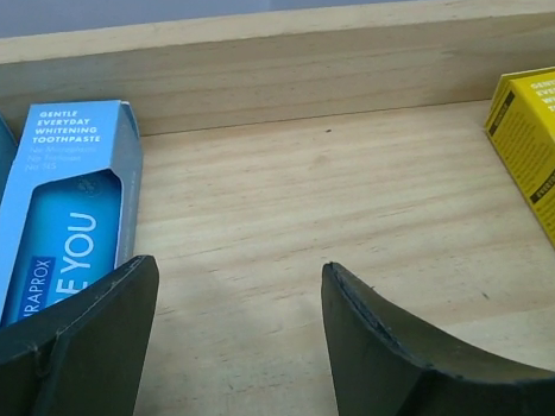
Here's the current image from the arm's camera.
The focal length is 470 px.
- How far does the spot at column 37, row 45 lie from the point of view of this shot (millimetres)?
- around 172 millimetres
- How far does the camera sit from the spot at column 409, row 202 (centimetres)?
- around 20.3 centimetres
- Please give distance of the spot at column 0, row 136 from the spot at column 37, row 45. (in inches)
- around 1.6 inches
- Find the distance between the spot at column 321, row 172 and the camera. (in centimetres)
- around 20.9 centimetres
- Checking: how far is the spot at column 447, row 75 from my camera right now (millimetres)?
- around 216 millimetres
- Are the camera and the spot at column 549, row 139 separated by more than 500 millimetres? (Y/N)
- N
